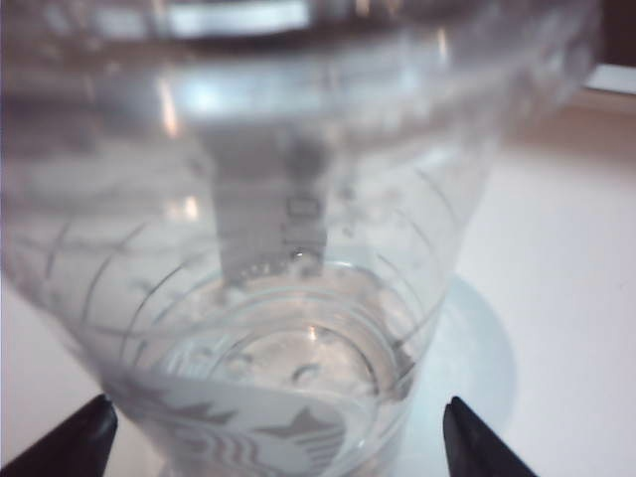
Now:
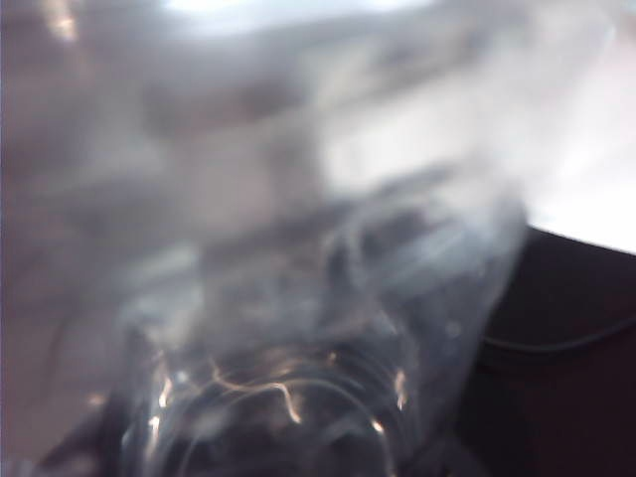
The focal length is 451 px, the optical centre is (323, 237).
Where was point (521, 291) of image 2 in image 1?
out of view
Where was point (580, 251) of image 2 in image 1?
out of view
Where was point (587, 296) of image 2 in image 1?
out of view
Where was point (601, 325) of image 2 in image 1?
out of view
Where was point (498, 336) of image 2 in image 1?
out of view
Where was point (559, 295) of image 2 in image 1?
out of view
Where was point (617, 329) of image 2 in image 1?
out of view
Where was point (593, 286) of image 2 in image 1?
out of view
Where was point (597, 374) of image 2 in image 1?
out of view
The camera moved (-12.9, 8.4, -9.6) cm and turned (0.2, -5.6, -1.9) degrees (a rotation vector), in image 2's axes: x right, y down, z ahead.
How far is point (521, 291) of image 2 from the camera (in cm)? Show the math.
Same point in image 1: out of view, so can't triangulate
Depth ≈ 17.9 cm
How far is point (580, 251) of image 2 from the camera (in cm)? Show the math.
Same point in image 1: out of view, so can't triangulate
Depth ≈ 19.5 cm
